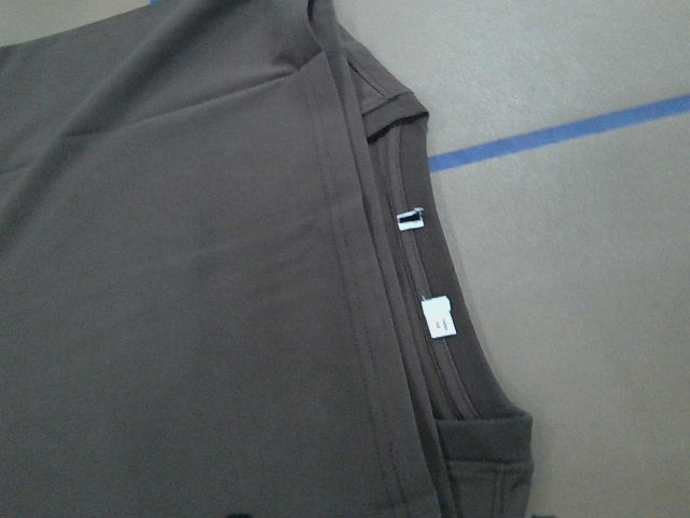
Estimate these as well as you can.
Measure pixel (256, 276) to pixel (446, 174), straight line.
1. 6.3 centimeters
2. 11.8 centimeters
2.

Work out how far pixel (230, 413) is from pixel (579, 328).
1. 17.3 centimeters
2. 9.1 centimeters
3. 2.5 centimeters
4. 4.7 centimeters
1.

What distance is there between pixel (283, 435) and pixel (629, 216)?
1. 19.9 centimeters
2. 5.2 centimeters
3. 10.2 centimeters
1.

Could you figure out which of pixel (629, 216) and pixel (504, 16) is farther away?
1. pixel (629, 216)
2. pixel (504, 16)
2.

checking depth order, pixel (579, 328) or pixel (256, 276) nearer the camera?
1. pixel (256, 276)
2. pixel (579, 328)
2.

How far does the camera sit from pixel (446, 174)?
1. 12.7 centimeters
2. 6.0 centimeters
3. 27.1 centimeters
3.

